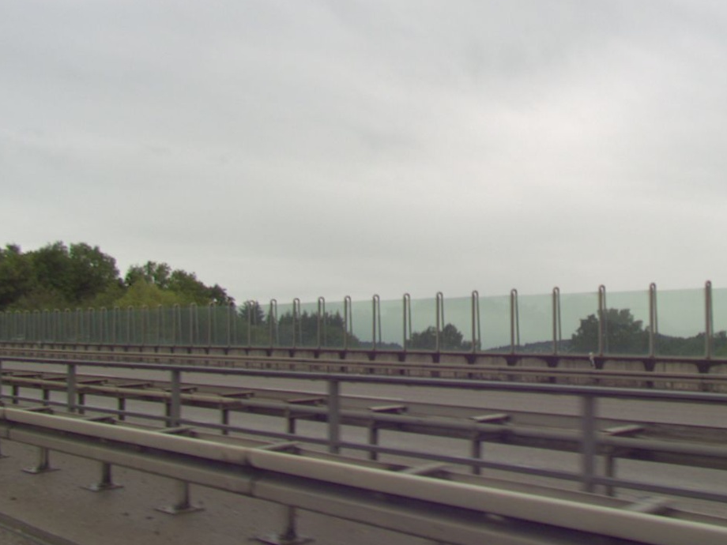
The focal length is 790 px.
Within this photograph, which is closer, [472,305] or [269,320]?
[472,305]

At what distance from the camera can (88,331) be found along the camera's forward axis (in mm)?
58742

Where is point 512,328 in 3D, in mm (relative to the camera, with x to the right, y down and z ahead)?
(5849, 2138, 30338)

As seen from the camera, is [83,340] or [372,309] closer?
[372,309]

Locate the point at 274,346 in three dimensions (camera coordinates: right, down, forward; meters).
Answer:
(-4.53, 3.79, 41.82)

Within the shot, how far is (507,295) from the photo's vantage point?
30.2 metres

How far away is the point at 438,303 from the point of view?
110 feet

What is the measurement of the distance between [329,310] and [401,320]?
5492mm

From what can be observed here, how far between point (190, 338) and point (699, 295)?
31776mm

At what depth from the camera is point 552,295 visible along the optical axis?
2904 centimetres

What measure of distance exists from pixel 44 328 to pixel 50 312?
12.8 metres

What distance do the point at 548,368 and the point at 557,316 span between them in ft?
6.40

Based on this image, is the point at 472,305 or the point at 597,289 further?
the point at 472,305

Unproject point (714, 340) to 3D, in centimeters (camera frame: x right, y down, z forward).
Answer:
(1129, 210, 2417)

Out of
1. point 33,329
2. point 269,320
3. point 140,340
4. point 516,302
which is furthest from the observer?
point 33,329

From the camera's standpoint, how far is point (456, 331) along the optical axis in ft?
108

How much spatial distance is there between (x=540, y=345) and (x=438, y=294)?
571 cm

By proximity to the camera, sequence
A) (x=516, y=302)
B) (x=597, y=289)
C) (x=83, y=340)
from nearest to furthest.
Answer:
(x=597, y=289), (x=516, y=302), (x=83, y=340)

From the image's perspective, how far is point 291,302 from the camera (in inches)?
1606

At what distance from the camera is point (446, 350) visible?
3263 centimetres

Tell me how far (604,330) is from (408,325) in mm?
9985

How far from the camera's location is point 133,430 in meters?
11.7

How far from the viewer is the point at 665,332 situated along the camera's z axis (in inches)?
1008
